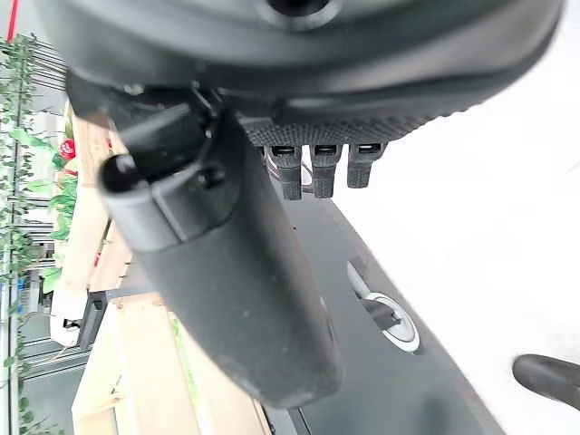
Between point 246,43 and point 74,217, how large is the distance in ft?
2.050

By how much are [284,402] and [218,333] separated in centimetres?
3.9

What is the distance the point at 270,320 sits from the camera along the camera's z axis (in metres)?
0.070

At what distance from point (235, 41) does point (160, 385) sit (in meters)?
0.370

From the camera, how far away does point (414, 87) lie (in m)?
0.052

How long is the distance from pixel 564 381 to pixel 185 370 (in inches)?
22.30

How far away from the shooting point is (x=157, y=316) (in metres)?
0.373

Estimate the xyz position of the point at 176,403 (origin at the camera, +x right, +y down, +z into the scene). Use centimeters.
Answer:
(-12.4, 20.0, 30.6)

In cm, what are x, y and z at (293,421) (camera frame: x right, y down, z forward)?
(0.8, 22.7, 31.5)

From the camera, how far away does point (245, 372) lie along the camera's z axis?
0.247 ft

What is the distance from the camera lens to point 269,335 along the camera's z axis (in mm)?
71

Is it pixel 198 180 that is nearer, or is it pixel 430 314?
pixel 198 180

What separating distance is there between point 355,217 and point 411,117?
59.9 centimetres

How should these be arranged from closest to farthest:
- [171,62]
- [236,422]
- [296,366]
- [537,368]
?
[171,62], [296,366], [236,422], [537,368]

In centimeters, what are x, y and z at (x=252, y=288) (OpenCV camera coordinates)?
(-0.8, 1.5, 6.5)

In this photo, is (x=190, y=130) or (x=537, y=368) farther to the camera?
(x=537, y=368)

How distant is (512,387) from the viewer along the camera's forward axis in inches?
18.13

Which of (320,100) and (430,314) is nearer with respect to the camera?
(320,100)

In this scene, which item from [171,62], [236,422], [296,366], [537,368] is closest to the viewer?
[171,62]

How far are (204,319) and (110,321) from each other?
35.7 centimetres

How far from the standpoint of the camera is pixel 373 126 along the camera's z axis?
0.232ft

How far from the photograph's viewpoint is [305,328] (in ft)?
0.257

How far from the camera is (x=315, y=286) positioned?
0.085m
